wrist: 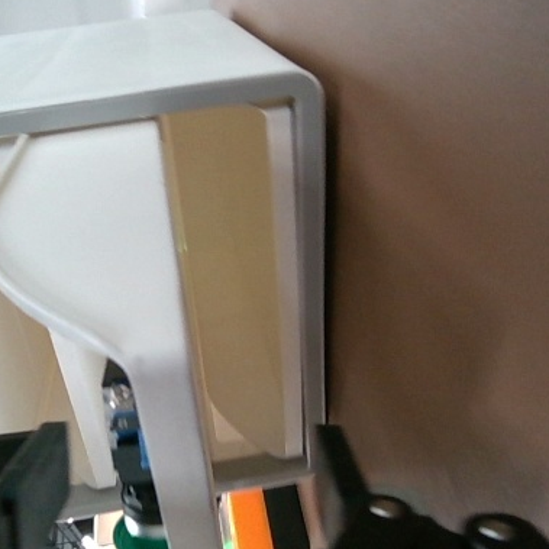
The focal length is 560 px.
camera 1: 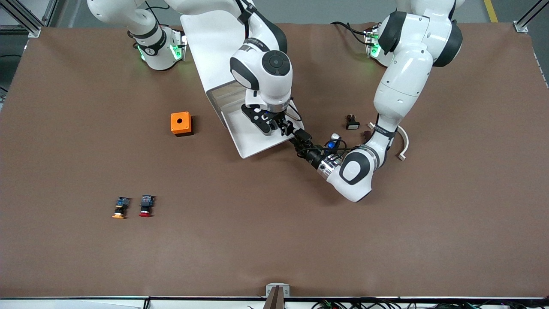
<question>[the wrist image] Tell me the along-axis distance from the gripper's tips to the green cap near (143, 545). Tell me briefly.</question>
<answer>Roughly 4.6 centimeters.</answer>
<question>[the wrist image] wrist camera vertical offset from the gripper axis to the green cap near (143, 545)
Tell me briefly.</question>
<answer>A correction of 5.4 centimeters down.</answer>
